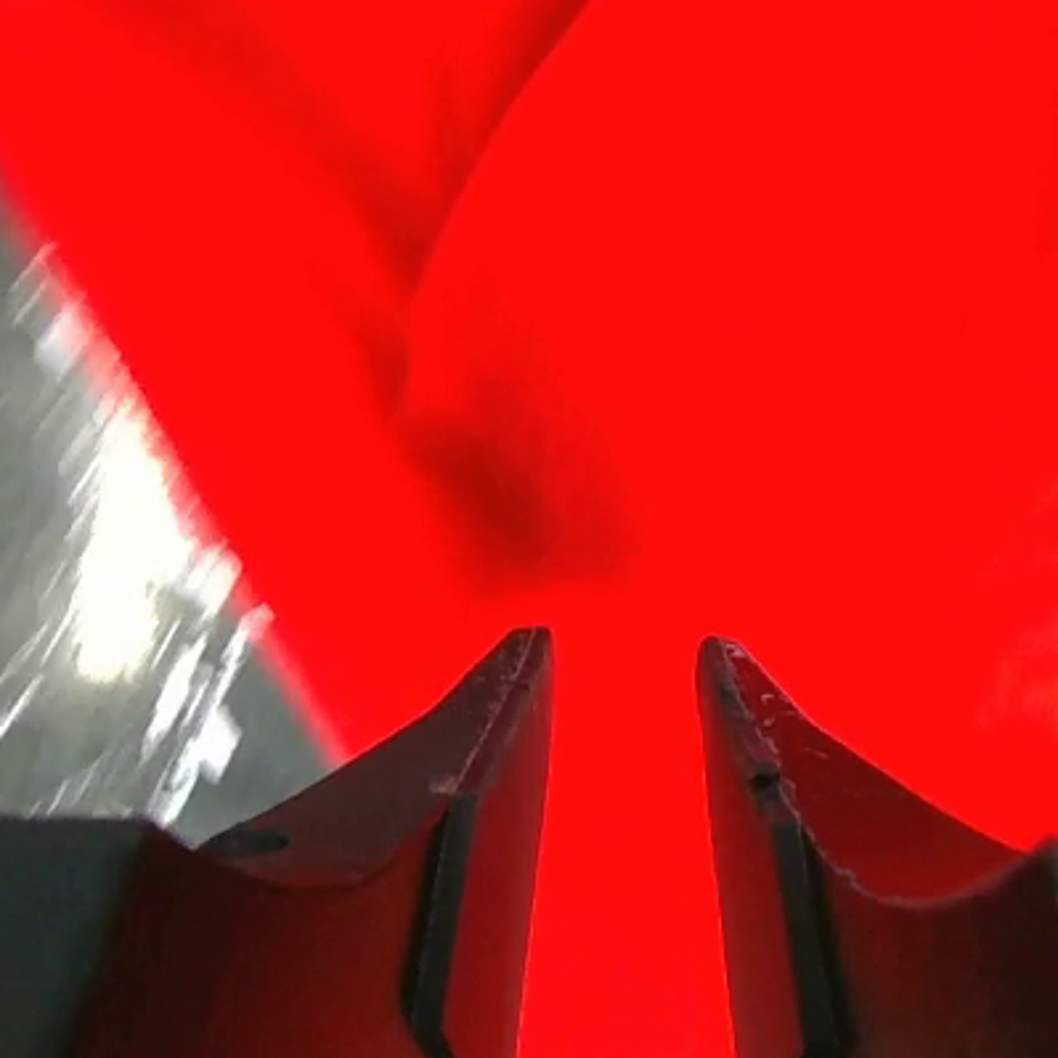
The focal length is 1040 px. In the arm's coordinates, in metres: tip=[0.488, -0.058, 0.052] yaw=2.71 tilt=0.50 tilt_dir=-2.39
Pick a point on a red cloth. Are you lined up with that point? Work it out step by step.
Red cloth: at (889, 282)
Going straight down, the gripper lands at: (587, 560)
Offset right in the picture: about 0.050 m
Offset up in the picture: about 0.046 m
Picture right, in the arm's axes = (cos(yaw), sin(yaw)) = (cos(2.71), sin(2.71)) = (-0.908, 0.418)
Picture up, in the arm's axes = (-sin(yaw), cos(yaw)) = (-0.418, -0.908)
Move = offset right * picture right + offset up * picture up = 0.050 * (-0.908, 0.418) + 0.046 * (-0.418, -0.908) = (-0.065, -0.021) m
New position = tip + move = (0.488, -0.058) + (-0.065, -0.021) = (0.423, -0.079) m
Length of the move = sqrt((-0.065)^2 + (-0.021)^2) = 0.068 m
Lined up (within 0.02 m)? 0.068 >= 0.02, so no
